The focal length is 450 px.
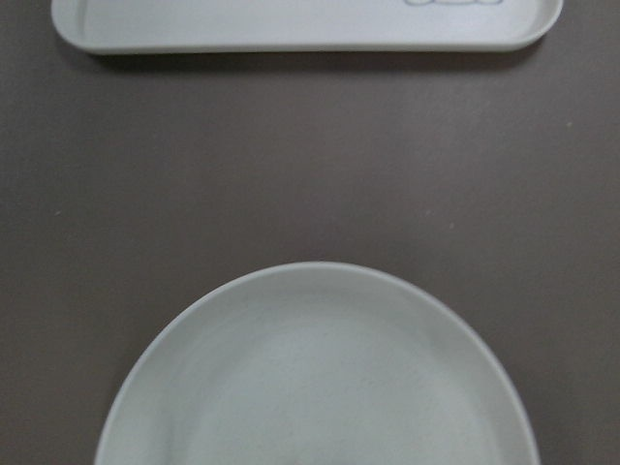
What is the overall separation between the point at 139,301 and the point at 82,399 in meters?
0.058

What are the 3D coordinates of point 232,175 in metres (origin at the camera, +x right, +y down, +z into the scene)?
(-0.045, -0.032, 0.257)

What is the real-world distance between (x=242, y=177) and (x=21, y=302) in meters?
0.142

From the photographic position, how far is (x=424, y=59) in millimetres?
265

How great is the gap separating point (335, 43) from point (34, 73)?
0.191m

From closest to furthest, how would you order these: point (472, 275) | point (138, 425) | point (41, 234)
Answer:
point (138, 425) < point (472, 275) < point (41, 234)

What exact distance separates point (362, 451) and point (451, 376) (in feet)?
0.187

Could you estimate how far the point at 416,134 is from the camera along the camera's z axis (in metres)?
0.255

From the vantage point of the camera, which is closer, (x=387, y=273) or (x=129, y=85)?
(x=387, y=273)

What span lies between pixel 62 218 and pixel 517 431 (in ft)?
0.862

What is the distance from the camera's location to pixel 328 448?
22.0 centimetres

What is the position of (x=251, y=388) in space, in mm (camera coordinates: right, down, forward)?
(-30, 80, 228)

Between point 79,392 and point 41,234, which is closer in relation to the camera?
point 79,392

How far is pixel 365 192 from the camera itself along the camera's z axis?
250mm

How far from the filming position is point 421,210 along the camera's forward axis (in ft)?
0.804

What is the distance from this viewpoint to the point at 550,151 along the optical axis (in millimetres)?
246

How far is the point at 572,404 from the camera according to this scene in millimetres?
219

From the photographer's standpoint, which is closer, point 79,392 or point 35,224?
point 79,392

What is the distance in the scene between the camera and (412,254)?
0.789 ft

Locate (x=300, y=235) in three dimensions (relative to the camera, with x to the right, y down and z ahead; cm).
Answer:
(-0.6, 0.3, 24.7)

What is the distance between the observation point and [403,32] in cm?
26.7

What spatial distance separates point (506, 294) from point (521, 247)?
27 millimetres

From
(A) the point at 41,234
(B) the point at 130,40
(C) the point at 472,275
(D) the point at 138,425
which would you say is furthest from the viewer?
(B) the point at 130,40
